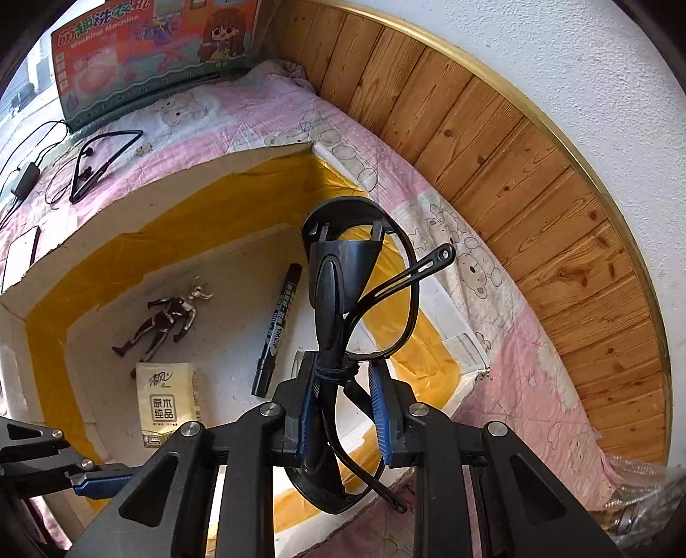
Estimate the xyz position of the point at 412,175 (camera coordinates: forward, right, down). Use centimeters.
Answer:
(39.3, 11.4, -18.8)

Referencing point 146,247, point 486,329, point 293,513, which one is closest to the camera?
point 293,513

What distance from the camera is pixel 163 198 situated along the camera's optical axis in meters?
0.149

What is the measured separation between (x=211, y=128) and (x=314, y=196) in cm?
26.9

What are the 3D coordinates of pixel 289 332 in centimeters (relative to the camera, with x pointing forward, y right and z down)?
(24.4, -5.1, 3.9)

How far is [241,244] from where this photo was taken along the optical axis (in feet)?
0.846

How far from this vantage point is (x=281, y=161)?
193 millimetres

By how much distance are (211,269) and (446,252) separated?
0.753ft

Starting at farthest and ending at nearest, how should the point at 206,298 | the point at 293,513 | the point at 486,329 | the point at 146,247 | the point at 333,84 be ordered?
the point at 333,84 → the point at 486,329 → the point at 206,298 → the point at 146,247 → the point at 293,513

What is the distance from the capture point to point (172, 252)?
0.197 meters

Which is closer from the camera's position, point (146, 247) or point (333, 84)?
point (146, 247)

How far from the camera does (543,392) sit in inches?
12.36

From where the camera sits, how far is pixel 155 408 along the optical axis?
0.155 metres

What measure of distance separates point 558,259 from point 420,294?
308 millimetres

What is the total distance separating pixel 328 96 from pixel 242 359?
516 mm

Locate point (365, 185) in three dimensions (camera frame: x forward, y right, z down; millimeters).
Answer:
(356, 33, -151)

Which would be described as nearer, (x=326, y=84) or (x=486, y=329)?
(x=486, y=329)

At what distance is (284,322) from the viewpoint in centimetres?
23.6

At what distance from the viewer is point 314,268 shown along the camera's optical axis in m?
0.103

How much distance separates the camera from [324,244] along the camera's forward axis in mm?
98

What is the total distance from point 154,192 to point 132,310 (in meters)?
0.129

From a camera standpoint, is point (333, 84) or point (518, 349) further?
point (333, 84)

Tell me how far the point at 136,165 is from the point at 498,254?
0.583 metres
